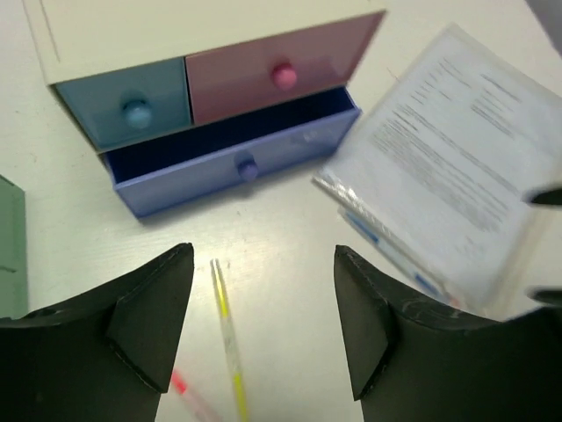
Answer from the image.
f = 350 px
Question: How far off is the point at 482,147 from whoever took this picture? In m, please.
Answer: Estimated at 0.416 metres.

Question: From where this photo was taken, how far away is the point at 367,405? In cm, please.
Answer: Roughly 9.5 centimetres from the viewpoint.

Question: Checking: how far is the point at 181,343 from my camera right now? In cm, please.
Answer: Looks like 30.0 centimetres.

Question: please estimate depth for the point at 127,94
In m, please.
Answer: Maybe 0.221 metres.

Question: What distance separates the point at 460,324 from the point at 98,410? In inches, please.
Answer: ~3.1 inches

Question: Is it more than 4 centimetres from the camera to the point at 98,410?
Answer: Yes

